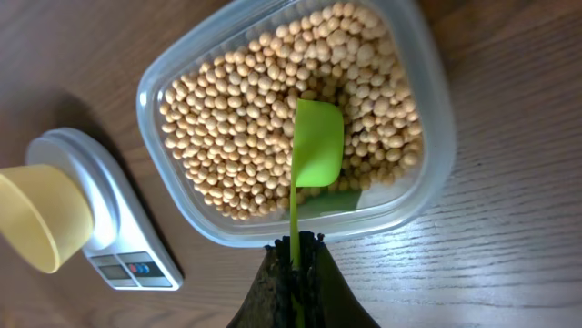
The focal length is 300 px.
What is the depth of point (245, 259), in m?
0.293
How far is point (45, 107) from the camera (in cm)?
35.4
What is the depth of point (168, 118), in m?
0.177
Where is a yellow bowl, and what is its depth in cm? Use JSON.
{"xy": [45, 212], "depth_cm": 27.0}
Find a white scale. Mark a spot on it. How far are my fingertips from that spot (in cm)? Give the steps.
Where the fingertips would meet: pixel (287, 271), depth ≈ 9.5 cm
White scale: pixel (125, 254), depth ≈ 35.2 cm
Ahead = object depth - fingertip depth = 35.2 - 9.5 = 25.7 cm
Right of the fingertips ≈ -19.5 cm
Down from the fingertips ≈ 7.6 cm
Distance = √(ahead² + right² + down²) = √(25.7² + (-19.5)² + 7.6²) = 33.1 cm
